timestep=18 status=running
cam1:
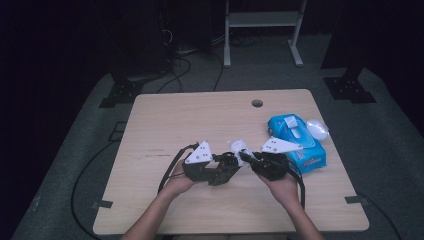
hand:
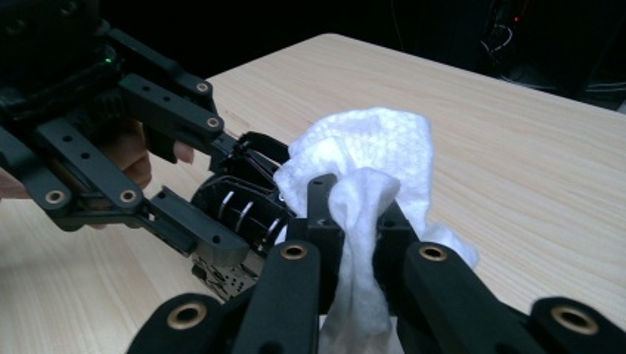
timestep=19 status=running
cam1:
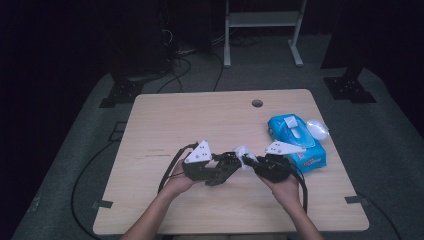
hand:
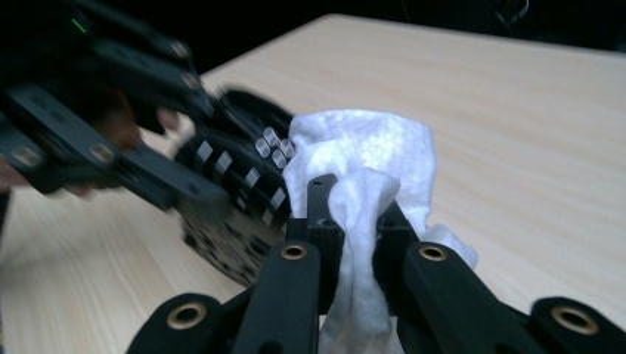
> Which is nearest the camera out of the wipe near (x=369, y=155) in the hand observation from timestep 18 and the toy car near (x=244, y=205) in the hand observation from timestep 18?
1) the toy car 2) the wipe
2)
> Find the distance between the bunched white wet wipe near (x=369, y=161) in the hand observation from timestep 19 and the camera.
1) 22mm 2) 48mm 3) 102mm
3)
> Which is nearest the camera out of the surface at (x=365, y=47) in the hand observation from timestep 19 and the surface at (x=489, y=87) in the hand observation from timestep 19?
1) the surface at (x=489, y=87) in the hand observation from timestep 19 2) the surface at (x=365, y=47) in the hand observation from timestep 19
1)
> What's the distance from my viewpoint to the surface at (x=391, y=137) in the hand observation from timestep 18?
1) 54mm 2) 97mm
2)
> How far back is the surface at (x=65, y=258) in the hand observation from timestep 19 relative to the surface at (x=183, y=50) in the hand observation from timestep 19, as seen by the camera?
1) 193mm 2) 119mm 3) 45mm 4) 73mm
2)
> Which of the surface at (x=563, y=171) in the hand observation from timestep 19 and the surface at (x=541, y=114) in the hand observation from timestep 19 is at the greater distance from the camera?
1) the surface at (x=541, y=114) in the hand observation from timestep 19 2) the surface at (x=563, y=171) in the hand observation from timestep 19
1)
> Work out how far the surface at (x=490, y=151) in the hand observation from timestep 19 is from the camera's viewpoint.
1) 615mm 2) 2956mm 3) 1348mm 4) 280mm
4)
